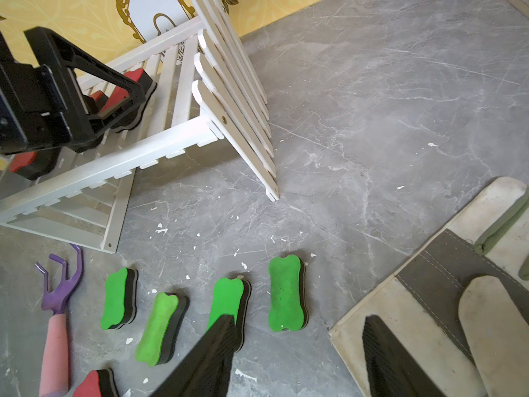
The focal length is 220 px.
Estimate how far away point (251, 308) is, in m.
0.26
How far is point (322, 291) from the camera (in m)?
0.25
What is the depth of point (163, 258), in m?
0.33
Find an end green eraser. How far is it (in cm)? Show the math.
Position in the image: (119, 312)
Endpoints: (105, 297), (135, 301)
Size in the image = sqrt((135 - 105)^2 + (301 - 297)^2) = 30 px
Physical size: about 4.2 cm
Depth = focal length * physical size / size in the image = 220 * 4.2 / 30 = 30.8 cm
